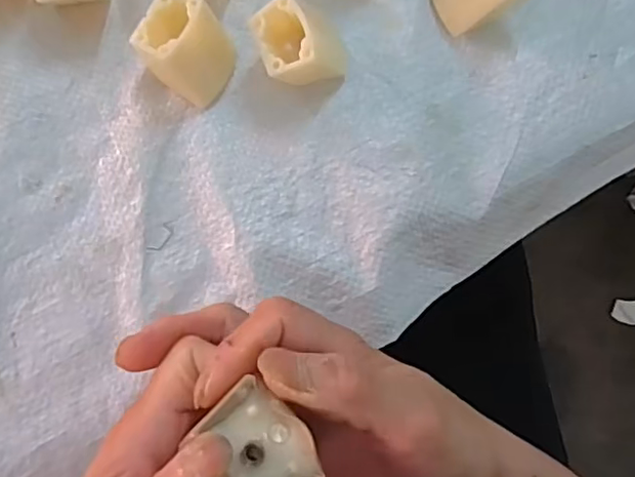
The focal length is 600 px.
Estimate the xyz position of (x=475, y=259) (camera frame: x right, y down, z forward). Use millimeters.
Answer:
(81, 10, 324)

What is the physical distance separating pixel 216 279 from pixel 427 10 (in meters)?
0.175

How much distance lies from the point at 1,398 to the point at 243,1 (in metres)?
0.229

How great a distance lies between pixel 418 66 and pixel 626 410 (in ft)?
3.060

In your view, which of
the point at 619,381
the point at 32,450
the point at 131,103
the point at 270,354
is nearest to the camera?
the point at 270,354

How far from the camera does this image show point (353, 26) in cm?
31.2

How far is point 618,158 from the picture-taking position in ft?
1.138

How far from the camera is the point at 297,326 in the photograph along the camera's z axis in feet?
0.678

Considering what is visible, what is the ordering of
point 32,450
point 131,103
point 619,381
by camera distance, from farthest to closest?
point 619,381, point 131,103, point 32,450

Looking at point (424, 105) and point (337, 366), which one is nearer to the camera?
point (337, 366)

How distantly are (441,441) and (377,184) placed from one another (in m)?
0.134

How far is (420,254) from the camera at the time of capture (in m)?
0.307

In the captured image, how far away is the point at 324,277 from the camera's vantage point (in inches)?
11.42

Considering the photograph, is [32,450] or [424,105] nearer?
[32,450]

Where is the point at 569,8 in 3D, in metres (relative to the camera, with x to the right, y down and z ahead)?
(0.130, -0.120, 0.326)

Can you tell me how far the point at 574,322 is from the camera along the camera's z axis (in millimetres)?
1046

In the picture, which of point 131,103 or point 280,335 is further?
point 131,103

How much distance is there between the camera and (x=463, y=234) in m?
0.310

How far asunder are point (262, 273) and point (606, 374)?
932 millimetres

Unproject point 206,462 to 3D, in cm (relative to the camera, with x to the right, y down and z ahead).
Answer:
(-3.2, 6.4, 17.2)

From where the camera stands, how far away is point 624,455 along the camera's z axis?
102.7 cm

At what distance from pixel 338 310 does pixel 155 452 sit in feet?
0.412

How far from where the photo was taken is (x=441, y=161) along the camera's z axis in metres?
0.304
